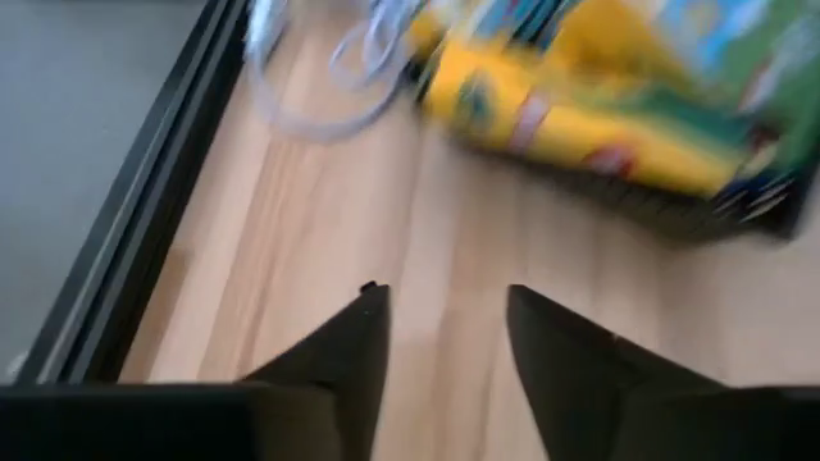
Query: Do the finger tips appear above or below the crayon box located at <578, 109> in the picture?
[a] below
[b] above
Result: [a]
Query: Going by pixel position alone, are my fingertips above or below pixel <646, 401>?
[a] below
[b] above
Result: [b]
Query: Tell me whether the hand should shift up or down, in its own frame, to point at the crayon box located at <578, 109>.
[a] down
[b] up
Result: [b]
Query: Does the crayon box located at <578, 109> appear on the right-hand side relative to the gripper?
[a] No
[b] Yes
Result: [b]
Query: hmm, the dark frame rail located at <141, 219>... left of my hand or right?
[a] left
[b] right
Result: [a]
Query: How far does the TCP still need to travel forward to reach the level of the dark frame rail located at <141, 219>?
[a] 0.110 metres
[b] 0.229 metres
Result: [a]
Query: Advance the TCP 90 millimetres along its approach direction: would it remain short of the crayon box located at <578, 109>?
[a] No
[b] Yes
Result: [a]
